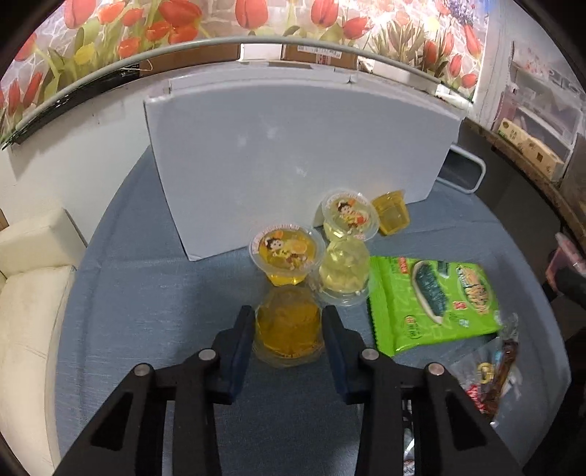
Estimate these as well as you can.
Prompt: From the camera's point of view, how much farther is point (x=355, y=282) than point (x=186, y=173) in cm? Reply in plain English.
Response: Compared with point (x=186, y=173), point (x=355, y=282) is farther from the lens by 3.7 cm.

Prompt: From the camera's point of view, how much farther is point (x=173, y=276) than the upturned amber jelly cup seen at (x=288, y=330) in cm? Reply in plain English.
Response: Compared with the upturned amber jelly cup seen at (x=288, y=330), point (x=173, y=276) is farther from the lens by 3.9 cm.

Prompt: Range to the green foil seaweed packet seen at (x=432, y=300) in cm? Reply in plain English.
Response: The estimated depth of the green foil seaweed packet seen at (x=432, y=300) from the camera is 13.8 cm.

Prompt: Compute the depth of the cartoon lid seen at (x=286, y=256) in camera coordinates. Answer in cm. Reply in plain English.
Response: The camera sees the cartoon lid seen at (x=286, y=256) at a depth of 13.4 cm.

